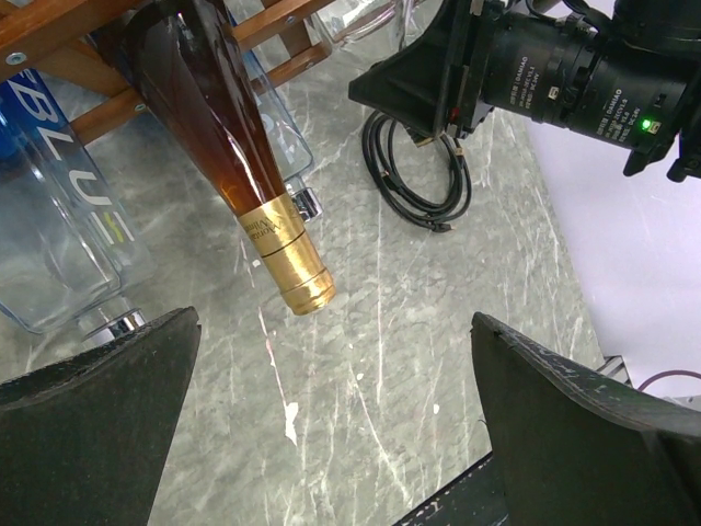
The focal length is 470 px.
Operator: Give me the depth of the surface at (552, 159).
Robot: 82.4 cm
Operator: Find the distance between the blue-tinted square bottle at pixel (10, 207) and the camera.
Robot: 21.8 cm
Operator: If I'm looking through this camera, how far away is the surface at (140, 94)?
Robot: 23.3 cm
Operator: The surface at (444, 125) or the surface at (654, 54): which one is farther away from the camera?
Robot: The surface at (444, 125)
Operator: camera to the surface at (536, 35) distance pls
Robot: 26.8 cm
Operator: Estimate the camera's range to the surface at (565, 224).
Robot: 81.5 cm
